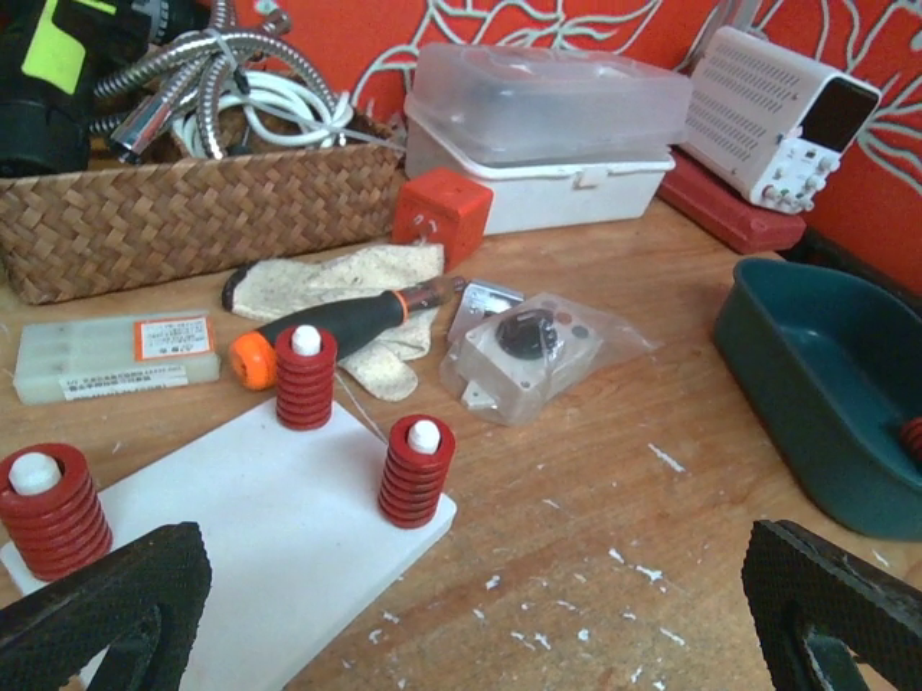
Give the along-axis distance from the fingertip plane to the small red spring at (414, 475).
12.7 centimeters from the fingertips.

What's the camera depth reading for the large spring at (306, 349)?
About 27.4 centimeters.

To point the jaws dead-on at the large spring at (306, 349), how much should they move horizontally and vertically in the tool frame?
Move 8.3 centimeters left and 4.5 centimeters down.

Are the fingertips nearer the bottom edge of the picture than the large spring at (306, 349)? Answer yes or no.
Yes.

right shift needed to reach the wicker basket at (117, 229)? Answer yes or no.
no

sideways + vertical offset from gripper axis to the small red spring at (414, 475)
Move 2.7 centimeters left and 8.3 centimeters down.

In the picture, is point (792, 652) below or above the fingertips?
Point (792, 652) appears below the fingertips in the picture.

